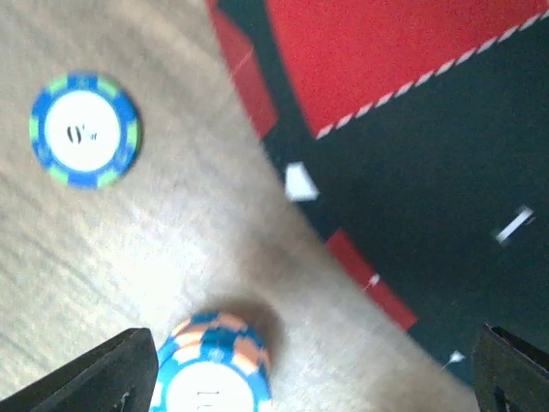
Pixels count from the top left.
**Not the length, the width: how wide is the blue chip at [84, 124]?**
40 millimeters

